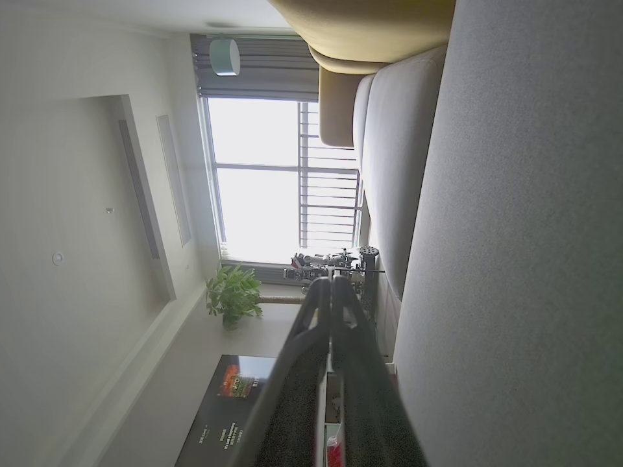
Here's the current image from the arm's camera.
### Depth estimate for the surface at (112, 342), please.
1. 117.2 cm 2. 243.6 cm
2. 243.6 cm

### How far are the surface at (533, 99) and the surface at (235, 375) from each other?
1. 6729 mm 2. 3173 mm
2. 3173 mm

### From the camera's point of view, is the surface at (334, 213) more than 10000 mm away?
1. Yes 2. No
2. No

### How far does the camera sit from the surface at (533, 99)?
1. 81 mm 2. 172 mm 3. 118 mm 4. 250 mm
2. 172 mm

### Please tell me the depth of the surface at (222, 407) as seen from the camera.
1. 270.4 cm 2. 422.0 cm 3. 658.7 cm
1. 270.4 cm

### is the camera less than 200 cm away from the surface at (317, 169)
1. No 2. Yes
1. No

